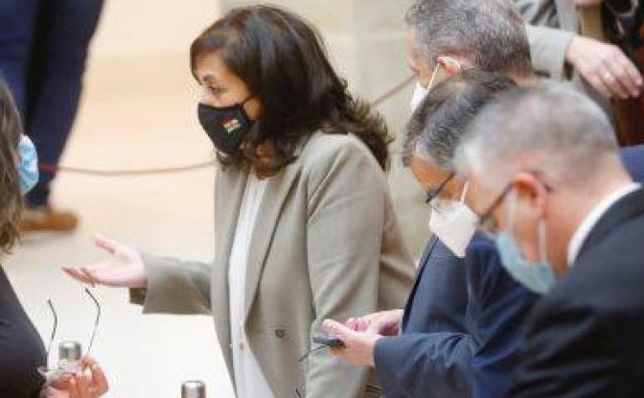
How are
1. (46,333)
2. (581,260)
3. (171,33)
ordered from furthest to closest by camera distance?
(171,33)
(46,333)
(581,260)

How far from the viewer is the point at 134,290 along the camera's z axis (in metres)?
10.6

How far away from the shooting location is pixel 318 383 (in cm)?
962

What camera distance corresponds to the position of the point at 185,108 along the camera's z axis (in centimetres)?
2502

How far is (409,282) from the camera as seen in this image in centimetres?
997

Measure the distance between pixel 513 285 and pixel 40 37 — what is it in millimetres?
10241

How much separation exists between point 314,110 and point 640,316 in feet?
13.6

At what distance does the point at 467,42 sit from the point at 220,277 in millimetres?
1157

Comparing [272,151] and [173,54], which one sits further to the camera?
[173,54]

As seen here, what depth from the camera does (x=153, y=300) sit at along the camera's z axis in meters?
10.5

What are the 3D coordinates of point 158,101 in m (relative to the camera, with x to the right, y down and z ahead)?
(-1.03, -0.62, 25.75)

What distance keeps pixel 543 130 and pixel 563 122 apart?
4cm

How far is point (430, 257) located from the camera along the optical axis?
8.55m

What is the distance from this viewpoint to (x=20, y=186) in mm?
8981

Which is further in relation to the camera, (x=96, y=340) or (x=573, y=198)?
(x=96, y=340)

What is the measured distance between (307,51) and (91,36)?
7940mm

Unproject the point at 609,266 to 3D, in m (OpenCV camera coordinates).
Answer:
(0.41, 0.10, 5.86)

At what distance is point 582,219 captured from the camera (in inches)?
242

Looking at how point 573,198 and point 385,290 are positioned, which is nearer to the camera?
point 573,198

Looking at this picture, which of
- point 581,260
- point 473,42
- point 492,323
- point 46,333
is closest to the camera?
point 581,260

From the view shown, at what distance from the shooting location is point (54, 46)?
57.6ft

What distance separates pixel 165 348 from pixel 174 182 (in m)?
5.49

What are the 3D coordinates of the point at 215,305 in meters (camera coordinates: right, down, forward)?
(-0.27, 0.27, 10.15)
